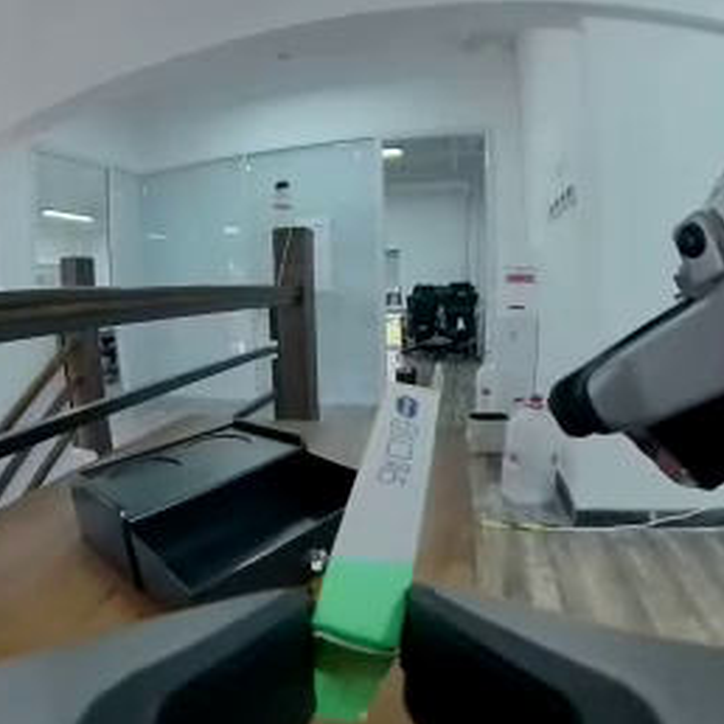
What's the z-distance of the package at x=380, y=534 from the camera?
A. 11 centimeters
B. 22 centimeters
A. 11 centimeters
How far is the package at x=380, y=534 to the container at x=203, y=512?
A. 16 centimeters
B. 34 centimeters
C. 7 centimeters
B. 34 centimeters
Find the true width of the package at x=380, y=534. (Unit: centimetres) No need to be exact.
2 centimeters
